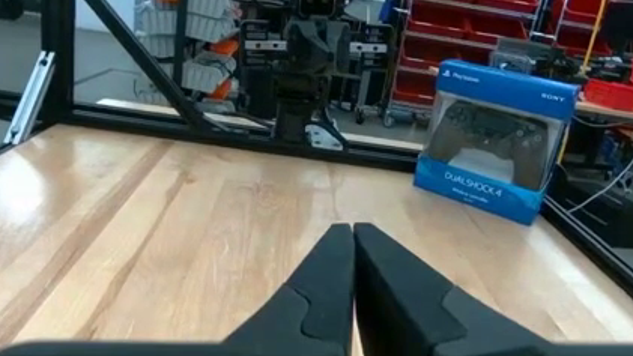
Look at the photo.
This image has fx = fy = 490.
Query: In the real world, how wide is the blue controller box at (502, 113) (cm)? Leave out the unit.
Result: 16.2
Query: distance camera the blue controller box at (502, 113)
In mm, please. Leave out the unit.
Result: 617
